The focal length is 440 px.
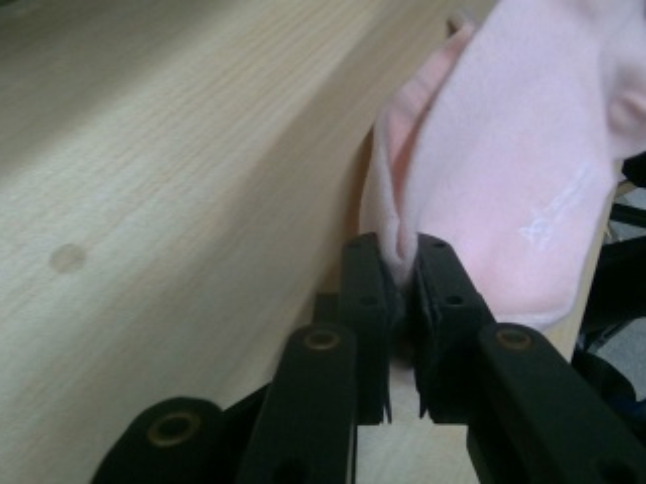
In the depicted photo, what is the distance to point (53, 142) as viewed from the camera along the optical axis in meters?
0.099

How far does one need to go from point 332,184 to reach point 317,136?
16 millimetres

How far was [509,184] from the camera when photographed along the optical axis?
139 millimetres

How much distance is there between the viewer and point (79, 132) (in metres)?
0.102

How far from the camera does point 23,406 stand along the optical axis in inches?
3.38

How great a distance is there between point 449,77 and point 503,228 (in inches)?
1.91

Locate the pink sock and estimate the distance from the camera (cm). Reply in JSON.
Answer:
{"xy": [529, 152], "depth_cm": 14.6}

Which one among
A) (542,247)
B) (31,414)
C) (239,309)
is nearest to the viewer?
(31,414)

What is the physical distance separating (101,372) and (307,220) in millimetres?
62

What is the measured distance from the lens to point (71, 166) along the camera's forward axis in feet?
0.327

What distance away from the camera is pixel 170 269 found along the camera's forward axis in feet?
0.342

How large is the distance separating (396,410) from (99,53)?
121mm

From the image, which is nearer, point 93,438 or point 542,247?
point 93,438

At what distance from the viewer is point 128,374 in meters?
0.095

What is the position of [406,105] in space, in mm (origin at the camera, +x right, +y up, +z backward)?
(25, 40, -129)

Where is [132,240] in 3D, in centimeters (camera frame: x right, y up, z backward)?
(-4.3, 0.0, -10.2)

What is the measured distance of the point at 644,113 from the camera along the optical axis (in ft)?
0.520

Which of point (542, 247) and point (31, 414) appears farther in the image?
point (542, 247)
